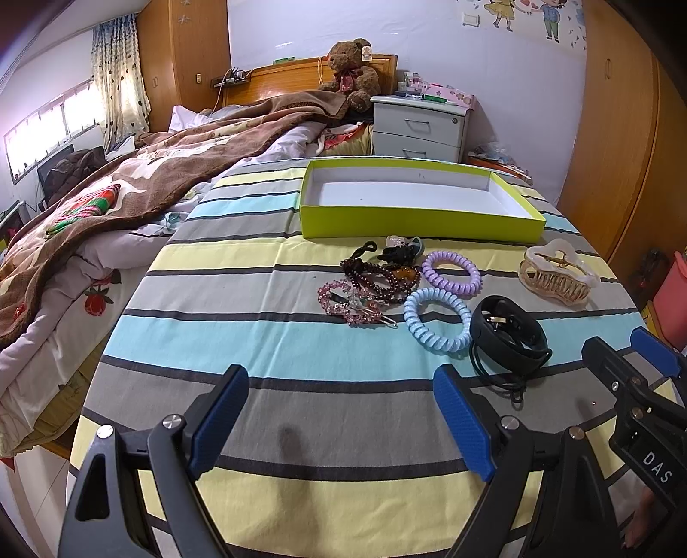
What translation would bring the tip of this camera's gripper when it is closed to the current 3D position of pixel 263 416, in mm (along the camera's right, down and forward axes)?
(-43, 33, 2)

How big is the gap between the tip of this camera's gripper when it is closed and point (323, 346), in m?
0.038

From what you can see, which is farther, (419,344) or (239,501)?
(419,344)

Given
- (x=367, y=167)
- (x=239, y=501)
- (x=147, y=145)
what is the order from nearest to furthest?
(x=239, y=501) → (x=367, y=167) → (x=147, y=145)

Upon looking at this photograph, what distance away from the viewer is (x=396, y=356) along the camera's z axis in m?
0.160

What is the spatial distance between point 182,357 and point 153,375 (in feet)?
0.090

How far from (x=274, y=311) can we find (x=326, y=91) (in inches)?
50.44

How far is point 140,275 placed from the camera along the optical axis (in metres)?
0.433

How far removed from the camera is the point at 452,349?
0.157 meters

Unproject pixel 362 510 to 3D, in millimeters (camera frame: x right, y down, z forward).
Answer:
(11, 104, 97)

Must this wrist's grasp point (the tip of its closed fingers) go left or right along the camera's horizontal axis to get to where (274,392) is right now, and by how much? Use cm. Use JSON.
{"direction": "left", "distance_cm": 3.8}

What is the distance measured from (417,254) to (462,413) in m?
0.159

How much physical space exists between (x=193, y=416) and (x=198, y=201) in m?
0.544

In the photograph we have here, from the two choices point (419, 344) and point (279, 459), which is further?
point (419, 344)

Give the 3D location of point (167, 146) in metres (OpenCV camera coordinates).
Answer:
(-0.996, -0.862, 1.107)

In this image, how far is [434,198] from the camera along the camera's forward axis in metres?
0.310

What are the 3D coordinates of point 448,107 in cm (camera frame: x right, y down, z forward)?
(42.8, -74.1, 78.5)

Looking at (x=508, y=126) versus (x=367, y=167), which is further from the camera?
(x=508, y=126)

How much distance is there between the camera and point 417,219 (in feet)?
0.759

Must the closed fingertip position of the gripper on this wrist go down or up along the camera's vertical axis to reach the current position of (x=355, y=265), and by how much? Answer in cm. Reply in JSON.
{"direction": "up", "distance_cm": 5.8}

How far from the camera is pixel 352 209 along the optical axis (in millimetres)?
223

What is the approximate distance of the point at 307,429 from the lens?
0.129 m

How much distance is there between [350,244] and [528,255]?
0.166m

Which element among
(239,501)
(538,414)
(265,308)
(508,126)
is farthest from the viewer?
(508,126)

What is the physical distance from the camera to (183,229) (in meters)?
0.277

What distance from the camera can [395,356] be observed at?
160mm

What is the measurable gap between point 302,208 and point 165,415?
197 millimetres
